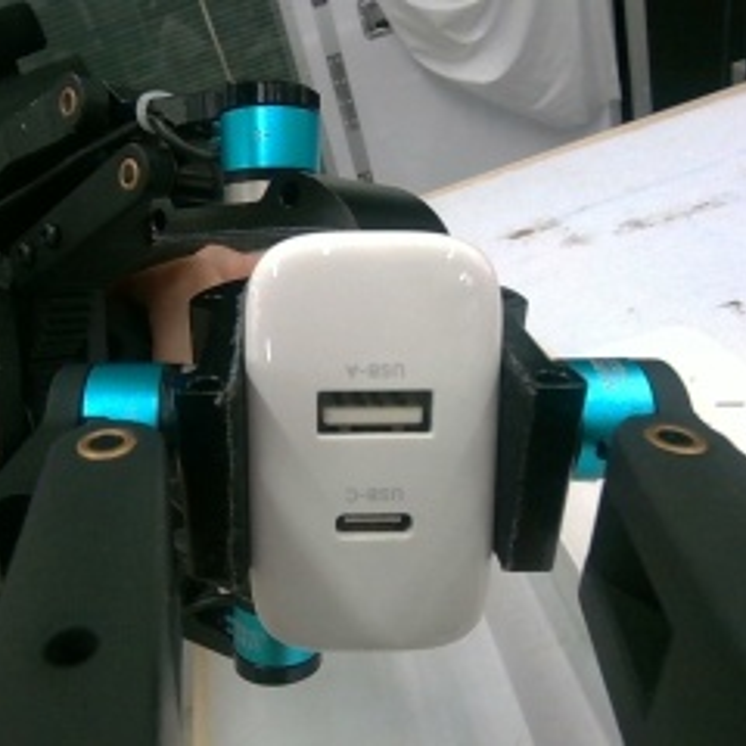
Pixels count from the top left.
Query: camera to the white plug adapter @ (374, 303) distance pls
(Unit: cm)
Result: Looks like 8.9cm.
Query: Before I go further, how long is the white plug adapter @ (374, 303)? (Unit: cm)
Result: 5.7cm.
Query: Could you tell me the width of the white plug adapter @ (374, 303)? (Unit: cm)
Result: Somewhere near 3.4cm.
